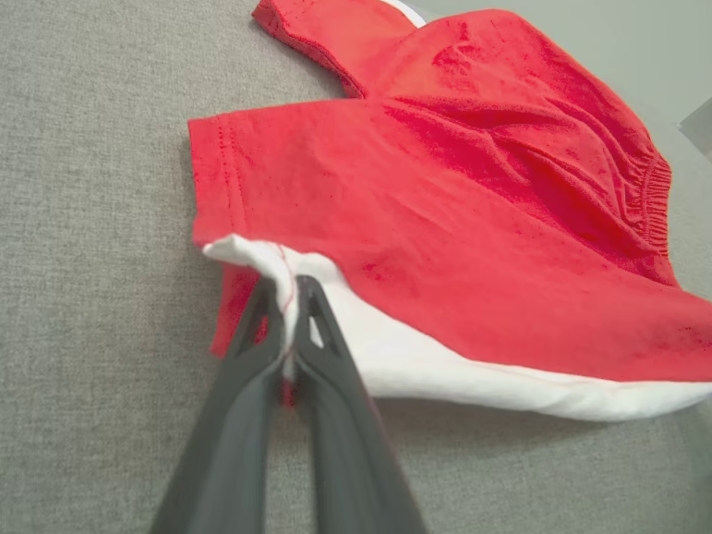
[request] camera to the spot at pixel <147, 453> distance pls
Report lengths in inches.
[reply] Estimated at 5.2 inches.
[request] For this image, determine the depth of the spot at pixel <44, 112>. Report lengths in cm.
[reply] It's 16.3 centimeters away.
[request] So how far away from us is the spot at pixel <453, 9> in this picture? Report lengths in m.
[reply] Approximately 0.834 meters.
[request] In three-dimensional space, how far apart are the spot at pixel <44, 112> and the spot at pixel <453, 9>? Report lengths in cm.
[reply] ~83.3 centimeters
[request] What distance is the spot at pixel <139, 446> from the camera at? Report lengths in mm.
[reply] Depth: 131 millimeters.
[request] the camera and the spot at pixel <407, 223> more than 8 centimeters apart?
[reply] yes
